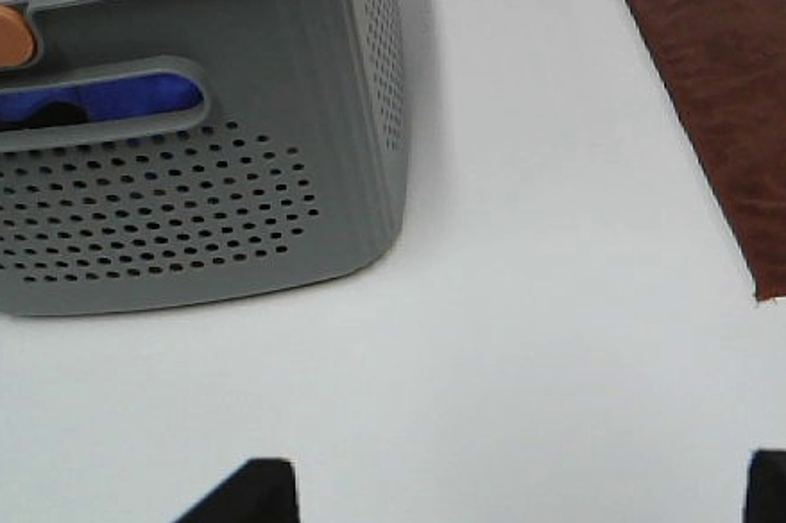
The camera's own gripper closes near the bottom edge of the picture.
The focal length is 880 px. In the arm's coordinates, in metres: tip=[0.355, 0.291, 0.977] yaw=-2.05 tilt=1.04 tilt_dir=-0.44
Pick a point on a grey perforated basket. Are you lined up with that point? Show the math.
Grey perforated basket: pixel (181, 162)
Spot straight below the gripper: below the picture
Gap right in the picture ≈ -0.152 m
Gap up in the picture ≈ 0.231 m
Picture right, in the arm's axes = (cos(yaw), sin(yaw)) = (cos(-2.05), sin(-2.05)) = (-0.461, -0.887)
Picture up, in the arm's axes = (-sin(yaw), cos(yaw)) = (0.887, -0.461)
Move = gap right * picture right + gap up * picture up = -0.152 * (-0.461, -0.887) + 0.231 * (0.887, -0.461) = (0.275, 0.028) m
Goal = tip + move = (0.355, 0.291) + (0.275, 0.028) = (0.630, 0.319) m
Length of the move = sqrt(0.275^2 + 0.028^2) = 0.276 m
Lined up (within 0.02 m)? 0.276 >= 0.02, so no
